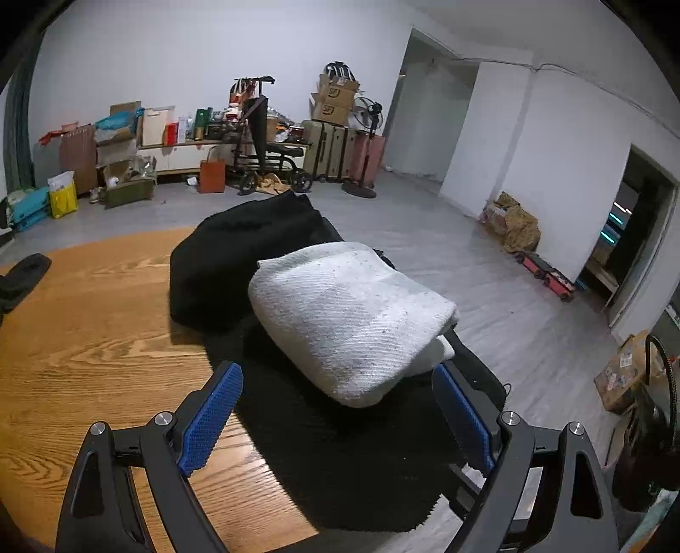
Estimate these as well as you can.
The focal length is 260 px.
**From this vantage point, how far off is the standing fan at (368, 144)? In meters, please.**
2.365 meters.

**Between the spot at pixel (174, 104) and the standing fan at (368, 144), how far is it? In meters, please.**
1.987 meters.

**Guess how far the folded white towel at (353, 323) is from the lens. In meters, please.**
0.208 meters.

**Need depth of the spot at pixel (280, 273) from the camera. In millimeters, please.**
235 millimeters.

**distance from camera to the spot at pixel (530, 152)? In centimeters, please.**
200.1 centimeters.

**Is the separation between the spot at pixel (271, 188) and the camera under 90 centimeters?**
No.

